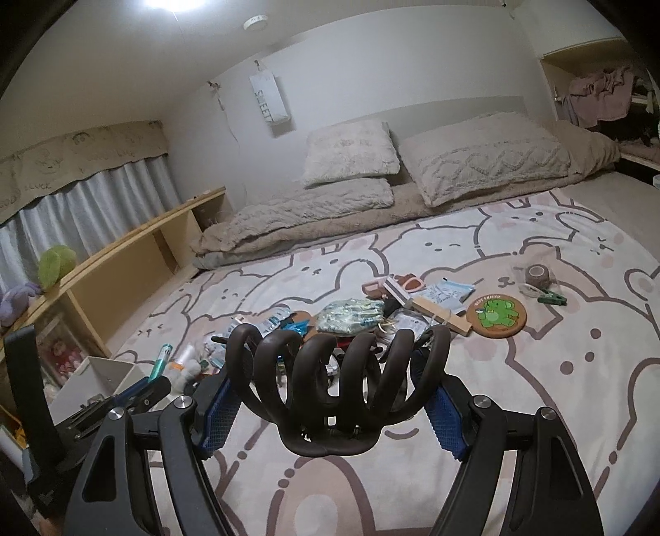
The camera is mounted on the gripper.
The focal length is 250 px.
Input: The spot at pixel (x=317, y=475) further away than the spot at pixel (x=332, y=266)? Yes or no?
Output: No.
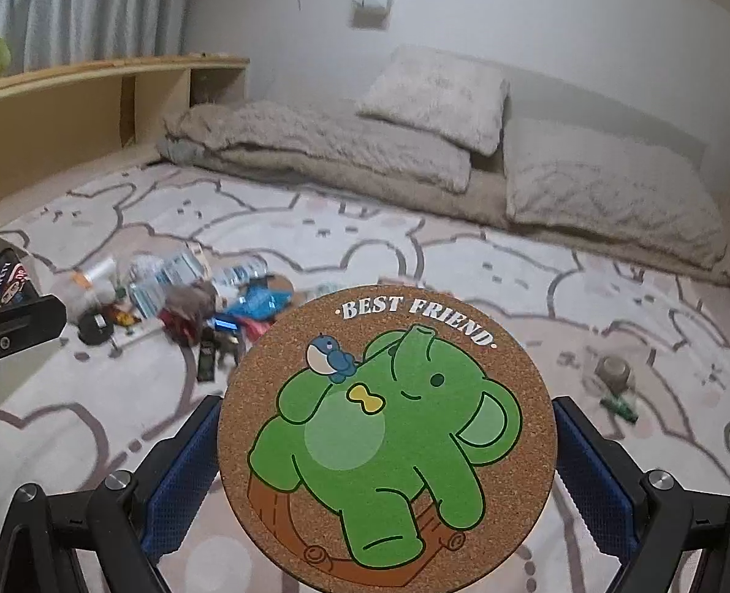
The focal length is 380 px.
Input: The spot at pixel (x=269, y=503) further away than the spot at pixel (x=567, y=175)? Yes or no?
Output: No.
